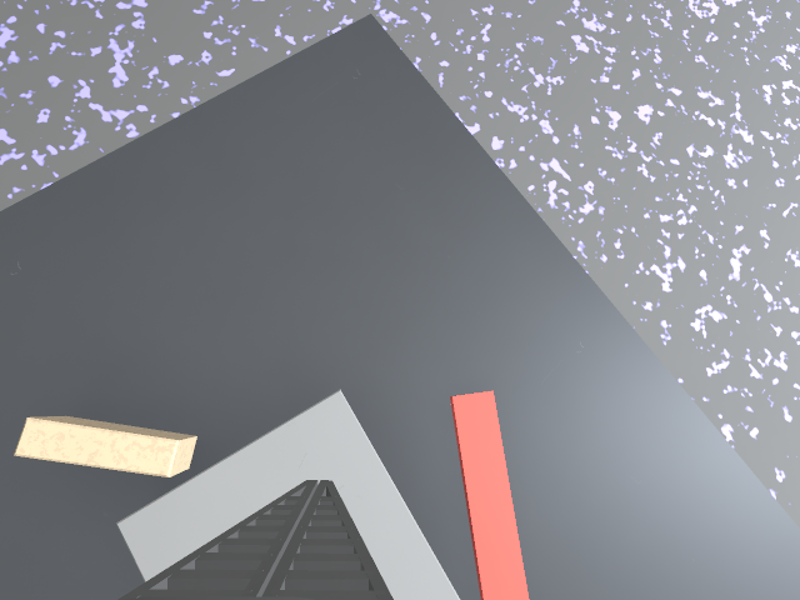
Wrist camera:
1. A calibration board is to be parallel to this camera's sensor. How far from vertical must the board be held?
approximately 74 deg
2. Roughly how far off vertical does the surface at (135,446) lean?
approximately 90 deg
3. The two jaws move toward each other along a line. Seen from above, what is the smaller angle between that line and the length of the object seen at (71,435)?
approximately 8 deg
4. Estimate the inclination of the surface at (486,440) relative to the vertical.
approximately 90 deg
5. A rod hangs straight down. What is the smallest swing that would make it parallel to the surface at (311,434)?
approximately 90 deg
